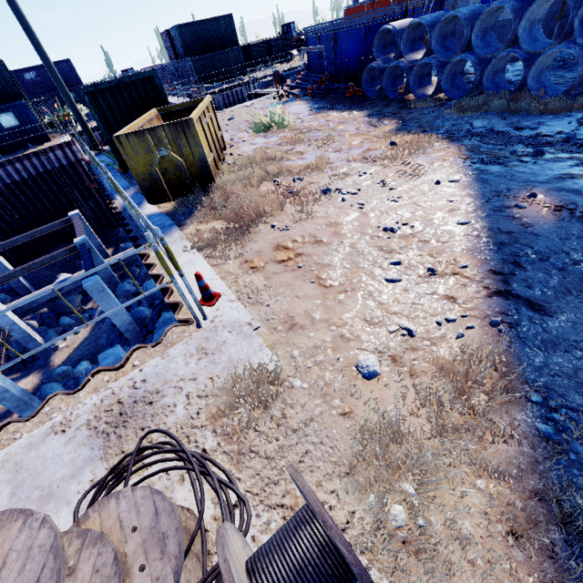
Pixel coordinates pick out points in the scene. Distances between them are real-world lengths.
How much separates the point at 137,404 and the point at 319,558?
244 centimetres

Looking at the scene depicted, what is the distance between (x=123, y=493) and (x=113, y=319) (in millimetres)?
12567

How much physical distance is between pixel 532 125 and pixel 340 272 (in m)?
6.90

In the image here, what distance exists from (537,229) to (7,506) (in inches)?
262

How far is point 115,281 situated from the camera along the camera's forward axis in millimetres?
16812

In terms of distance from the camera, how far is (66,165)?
67.5 feet

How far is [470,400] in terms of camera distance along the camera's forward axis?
7.95 ft

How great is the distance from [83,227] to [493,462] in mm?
21562

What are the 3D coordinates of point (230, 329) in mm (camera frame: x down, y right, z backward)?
(482, -772, -3713)

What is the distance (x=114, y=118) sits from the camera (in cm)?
966

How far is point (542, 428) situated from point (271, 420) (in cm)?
215

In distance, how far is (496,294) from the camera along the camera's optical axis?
336cm

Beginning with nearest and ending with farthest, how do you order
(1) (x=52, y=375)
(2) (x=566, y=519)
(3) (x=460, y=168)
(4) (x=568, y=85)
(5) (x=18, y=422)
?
(2) (x=566, y=519) < (5) (x=18, y=422) < (3) (x=460, y=168) < (4) (x=568, y=85) < (1) (x=52, y=375)

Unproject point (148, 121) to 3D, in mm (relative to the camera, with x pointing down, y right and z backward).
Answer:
(-4899, -4111, -8406)

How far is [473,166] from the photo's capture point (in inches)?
234

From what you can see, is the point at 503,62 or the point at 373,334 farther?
the point at 503,62

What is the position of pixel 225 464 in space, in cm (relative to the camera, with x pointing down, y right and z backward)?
(149, -57, -252)

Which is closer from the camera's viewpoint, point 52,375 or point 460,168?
point 460,168

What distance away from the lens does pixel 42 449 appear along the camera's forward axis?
2.94 m

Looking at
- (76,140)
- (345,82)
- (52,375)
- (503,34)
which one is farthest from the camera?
(76,140)

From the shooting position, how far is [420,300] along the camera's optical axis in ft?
11.5

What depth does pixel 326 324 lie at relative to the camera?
135 inches

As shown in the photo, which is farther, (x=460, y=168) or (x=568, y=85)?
(x=568, y=85)
